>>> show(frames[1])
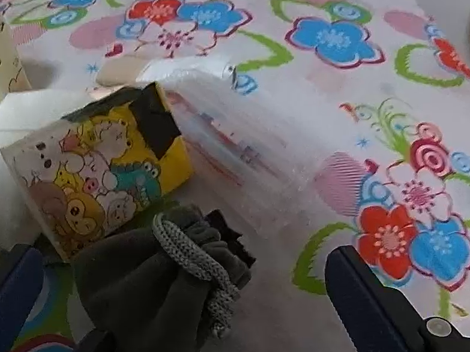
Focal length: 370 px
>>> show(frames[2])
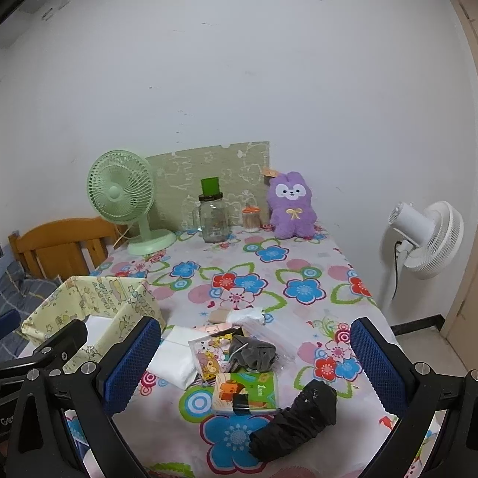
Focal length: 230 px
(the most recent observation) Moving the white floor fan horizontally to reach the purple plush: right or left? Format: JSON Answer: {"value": "left"}
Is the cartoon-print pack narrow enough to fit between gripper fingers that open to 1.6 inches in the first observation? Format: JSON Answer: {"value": false}
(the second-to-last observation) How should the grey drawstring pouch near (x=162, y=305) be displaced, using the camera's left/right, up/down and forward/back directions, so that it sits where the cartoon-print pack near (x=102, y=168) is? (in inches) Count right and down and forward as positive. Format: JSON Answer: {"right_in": -1.0, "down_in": -1.6, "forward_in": 1.5}
